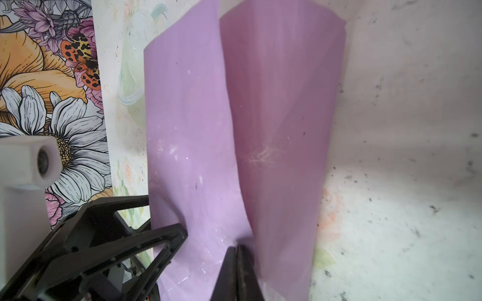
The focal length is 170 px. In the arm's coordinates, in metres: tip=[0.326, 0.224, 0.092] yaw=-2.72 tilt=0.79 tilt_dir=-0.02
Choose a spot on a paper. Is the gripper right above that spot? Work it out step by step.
Paper: at (195, 130)
Going straight down, the gripper lands at: (294, 207)
Gap right in the image ~ -0.028 m
Gap up in the image ~ 0.065 m
Image right, in the arm's axes = (cos(yaw), sin(yaw)) = (cos(-2.72), sin(-2.72)) = (-0.912, -0.409)
Image up, in the arm's axes = (-sin(yaw), cos(yaw)) = (0.409, -0.912)
Move = gap right * image right + gap up * image up = -0.028 * (-0.912, -0.409) + 0.065 * (0.409, -0.912) = (0.052, -0.048) m
New position = tip + move = (0.326, 0.224) + (0.052, -0.048) = (0.378, 0.176) m
Distance to move = sqrt(0.052**2 + (-0.048)**2) = 0.071 m
Lined up (within 0.02 m)? 0.071 >= 0.02, so no
